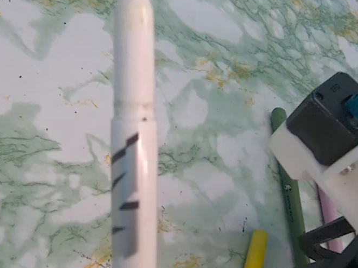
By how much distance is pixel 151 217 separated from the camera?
7.7cm

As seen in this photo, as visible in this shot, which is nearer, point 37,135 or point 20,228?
point 20,228

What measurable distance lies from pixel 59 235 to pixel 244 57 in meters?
0.237

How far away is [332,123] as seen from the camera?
0.603 feet

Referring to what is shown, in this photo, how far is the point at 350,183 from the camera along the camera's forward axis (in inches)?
7.62

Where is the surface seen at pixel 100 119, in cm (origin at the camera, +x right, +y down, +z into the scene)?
(-5.3, -0.9, 23.5)

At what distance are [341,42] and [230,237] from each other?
1.059 ft

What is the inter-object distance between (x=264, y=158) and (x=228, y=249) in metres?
0.090

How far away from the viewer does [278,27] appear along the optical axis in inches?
16.15

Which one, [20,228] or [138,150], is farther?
[20,228]

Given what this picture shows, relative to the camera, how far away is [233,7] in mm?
372

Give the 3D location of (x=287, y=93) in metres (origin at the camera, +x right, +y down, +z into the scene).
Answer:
(0.103, -0.037, 0.377)

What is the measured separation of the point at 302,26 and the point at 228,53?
0.471 feet

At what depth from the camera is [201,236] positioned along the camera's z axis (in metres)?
0.253

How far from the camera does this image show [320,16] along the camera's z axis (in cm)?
47.6

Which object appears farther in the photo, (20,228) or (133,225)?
(20,228)

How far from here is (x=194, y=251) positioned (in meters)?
0.246
